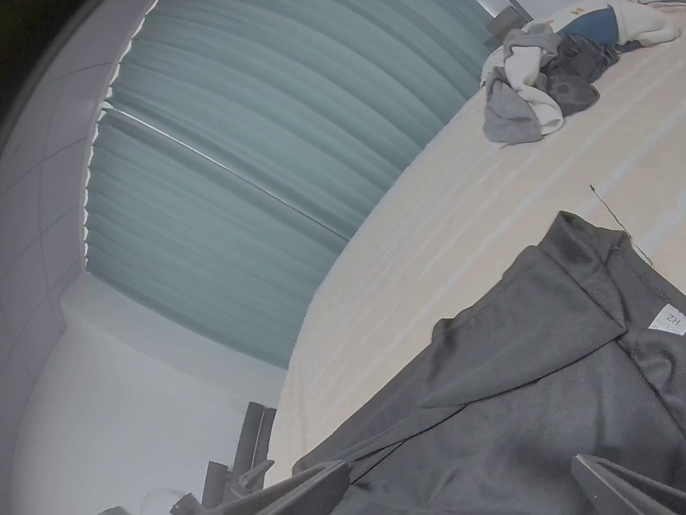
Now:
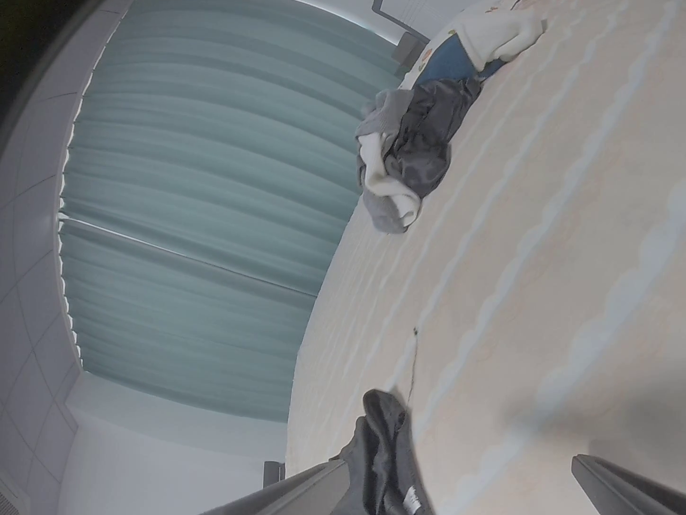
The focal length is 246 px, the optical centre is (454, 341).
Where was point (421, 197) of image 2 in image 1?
[564, 114]
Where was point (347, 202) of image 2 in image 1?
[406, 152]
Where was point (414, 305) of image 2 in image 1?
[585, 179]
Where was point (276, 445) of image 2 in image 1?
[268, 388]
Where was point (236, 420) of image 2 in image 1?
[230, 354]
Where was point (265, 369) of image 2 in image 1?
[274, 306]
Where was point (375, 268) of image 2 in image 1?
[486, 173]
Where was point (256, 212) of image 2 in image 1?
[310, 139]
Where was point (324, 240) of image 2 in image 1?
[372, 185]
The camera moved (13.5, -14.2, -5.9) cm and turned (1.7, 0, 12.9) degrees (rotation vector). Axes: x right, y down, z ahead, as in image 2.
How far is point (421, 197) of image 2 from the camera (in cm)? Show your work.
Same point in image 1: (564, 114)
Lens distortion: too large to triangulate
Estimated depth ≈ 33.3 cm
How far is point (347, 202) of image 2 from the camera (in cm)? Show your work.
Same point in image 1: (406, 152)
Lens distortion: too large to triangulate
Estimated depth ≈ 135.2 cm
